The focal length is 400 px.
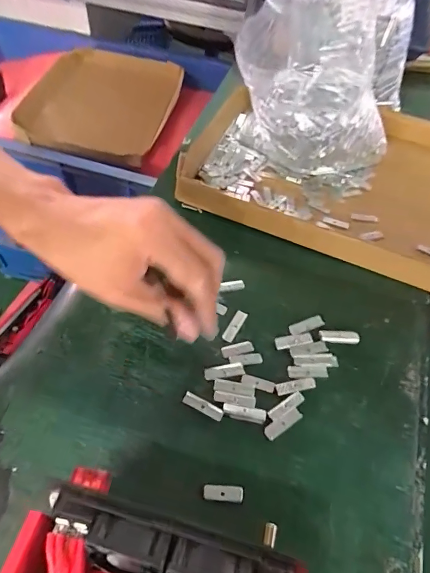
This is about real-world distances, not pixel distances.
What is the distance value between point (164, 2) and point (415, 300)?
0.73 metres

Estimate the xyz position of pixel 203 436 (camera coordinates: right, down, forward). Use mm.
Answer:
(-9, 105, 281)

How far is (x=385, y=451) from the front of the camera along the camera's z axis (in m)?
0.28

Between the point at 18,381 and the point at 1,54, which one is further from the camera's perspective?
the point at 1,54

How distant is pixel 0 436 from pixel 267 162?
362 millimetres

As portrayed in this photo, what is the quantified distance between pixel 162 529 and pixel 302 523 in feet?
0.33

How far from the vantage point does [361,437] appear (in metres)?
0.28

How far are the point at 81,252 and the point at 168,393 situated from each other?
0.392 feet

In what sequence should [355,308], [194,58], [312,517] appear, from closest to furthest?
[312,517]
[355,308]
[194,58]

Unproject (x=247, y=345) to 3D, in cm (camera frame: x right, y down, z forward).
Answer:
(2.6, 4.7, 32.2)

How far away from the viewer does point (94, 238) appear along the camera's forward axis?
0.25 m

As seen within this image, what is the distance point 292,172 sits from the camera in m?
0.44

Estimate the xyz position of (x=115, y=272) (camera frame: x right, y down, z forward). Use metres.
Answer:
(-0.064, -0.009, 0.258)

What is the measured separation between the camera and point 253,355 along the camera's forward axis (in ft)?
1.04

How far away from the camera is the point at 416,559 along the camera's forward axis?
0.806ft

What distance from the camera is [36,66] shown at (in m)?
0.89

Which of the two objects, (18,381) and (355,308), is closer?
(18,381)

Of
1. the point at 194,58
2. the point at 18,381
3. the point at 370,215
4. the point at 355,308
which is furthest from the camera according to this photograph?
the point at 194,58

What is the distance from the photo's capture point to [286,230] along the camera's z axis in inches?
14.85

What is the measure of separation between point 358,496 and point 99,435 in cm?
17.5

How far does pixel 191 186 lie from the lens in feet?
1.25

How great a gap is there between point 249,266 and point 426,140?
28.4cm
